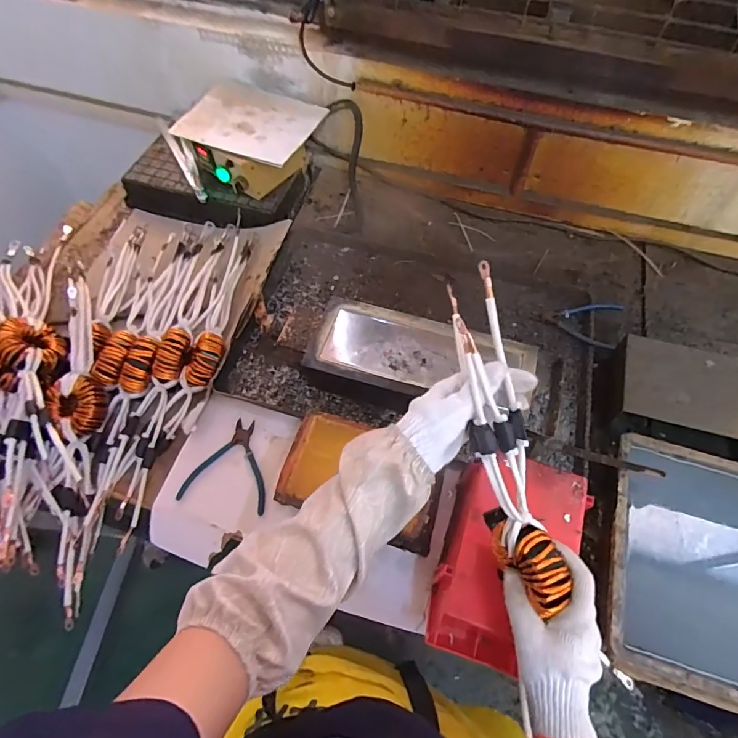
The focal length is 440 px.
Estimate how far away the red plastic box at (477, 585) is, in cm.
53.6
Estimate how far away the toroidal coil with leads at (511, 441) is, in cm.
42.3
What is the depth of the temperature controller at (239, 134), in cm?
90.5
